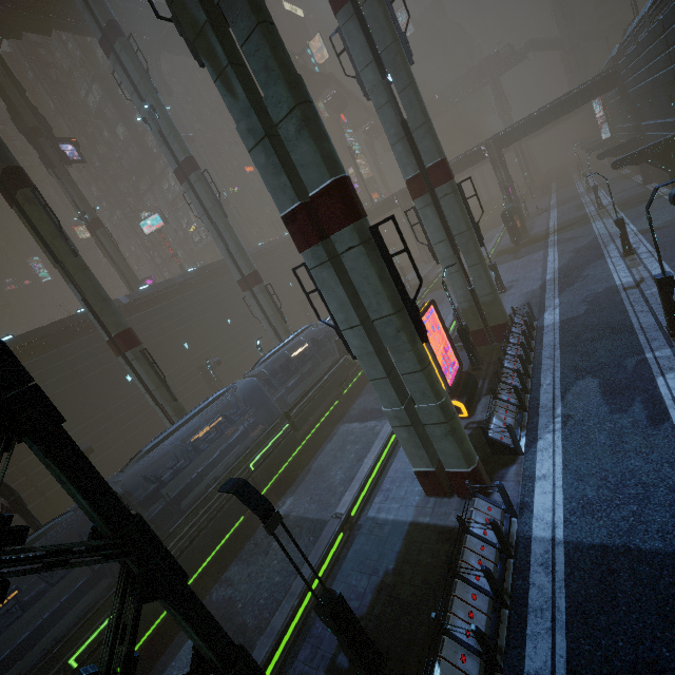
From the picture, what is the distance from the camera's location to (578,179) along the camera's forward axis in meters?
59.2

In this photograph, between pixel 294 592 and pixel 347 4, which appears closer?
pixel 294 592

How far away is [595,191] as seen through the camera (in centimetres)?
3391

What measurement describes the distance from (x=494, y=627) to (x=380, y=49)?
21.1 metres

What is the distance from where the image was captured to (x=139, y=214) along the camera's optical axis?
54281 mm

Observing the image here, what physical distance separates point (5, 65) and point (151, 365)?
3529cm

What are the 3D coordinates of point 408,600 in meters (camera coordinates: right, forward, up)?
(1.86, 8.81, -6.87)

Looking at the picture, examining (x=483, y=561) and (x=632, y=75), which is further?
(x=632, y=75)

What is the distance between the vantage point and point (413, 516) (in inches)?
439

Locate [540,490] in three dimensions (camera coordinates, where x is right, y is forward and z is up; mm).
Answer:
(5912, 9828, -4469)

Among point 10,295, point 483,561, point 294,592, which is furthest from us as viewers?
point 10,295

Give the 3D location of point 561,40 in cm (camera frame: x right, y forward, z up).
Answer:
(4553, 6856, 6031)

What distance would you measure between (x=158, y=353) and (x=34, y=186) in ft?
60.8

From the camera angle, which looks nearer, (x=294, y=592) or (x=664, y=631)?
(x=664, y=631)

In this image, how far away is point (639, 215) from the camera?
1071 inches

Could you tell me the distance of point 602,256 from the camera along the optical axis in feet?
76.1

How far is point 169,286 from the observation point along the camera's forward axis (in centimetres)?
3481

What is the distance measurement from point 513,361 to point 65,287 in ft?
306

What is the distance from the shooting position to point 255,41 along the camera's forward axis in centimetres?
756

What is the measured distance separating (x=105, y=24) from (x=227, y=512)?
101 feet

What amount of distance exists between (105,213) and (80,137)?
12440 mm

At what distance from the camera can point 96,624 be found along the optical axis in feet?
36.7

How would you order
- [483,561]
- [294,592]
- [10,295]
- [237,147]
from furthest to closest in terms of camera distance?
1. [10,295]
2. [237,147]
3. [294,592]
4. [483,561]
